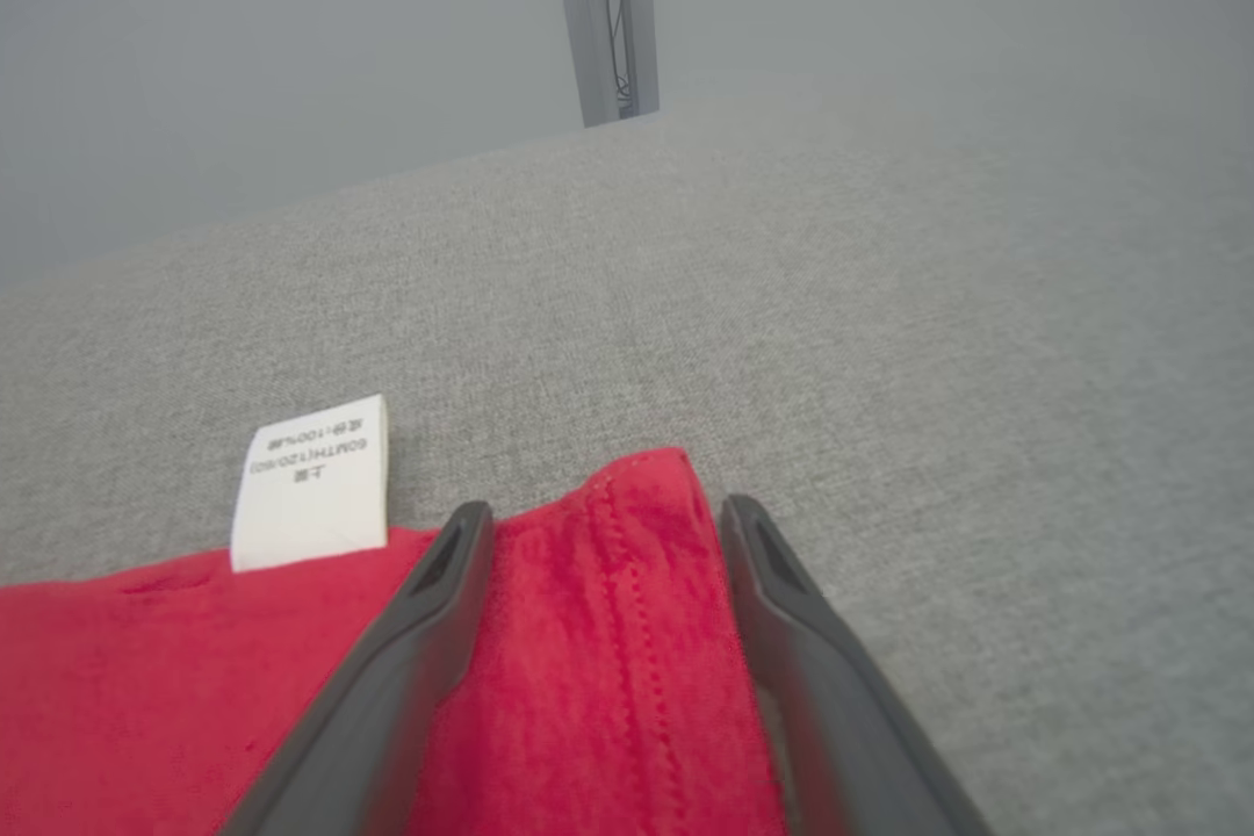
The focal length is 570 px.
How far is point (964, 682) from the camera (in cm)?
8.1
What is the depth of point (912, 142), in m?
0.180
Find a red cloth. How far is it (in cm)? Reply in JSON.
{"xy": [80, 706], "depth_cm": 8.7}
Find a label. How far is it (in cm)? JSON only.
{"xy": [312, 489], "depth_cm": 10.1}
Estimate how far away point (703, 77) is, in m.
0.477
